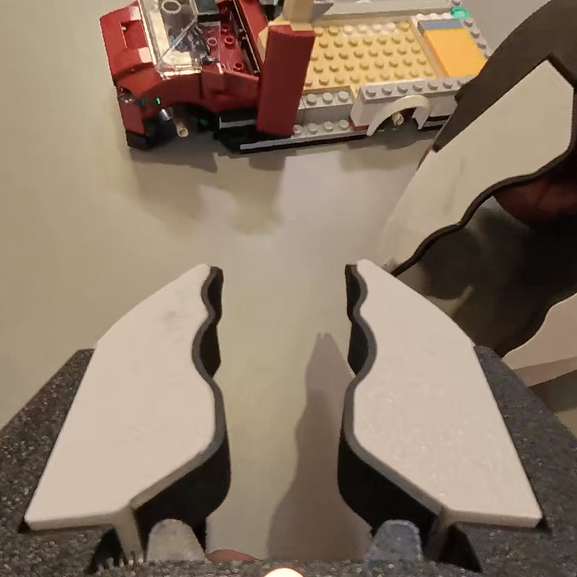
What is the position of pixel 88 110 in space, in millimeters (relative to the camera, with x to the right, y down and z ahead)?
(-92, -81, 203)

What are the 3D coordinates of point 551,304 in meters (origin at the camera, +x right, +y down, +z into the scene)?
(0.087, 0.006, 0.144)

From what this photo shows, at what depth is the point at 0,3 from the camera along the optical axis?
221mm

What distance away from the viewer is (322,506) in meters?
0.148

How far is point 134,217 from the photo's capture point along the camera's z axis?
184 mm

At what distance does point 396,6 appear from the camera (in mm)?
229

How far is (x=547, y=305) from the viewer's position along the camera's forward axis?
0.147m

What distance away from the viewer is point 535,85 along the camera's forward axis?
0.140 m

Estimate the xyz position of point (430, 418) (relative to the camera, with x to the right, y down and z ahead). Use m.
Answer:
(0.025, 0.023, 0.076)

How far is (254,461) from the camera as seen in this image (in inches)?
5.95

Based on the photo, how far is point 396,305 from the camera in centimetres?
10.6

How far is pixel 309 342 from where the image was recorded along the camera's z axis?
0.173 metres
